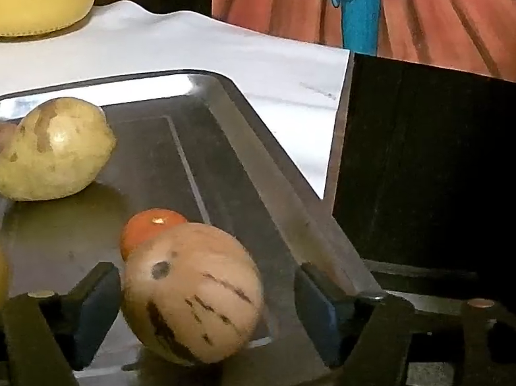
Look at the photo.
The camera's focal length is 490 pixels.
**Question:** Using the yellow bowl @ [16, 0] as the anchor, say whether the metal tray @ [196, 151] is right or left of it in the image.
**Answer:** Right

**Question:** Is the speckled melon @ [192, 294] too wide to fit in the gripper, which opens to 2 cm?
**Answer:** Yes

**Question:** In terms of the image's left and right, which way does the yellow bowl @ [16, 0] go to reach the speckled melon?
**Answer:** Right

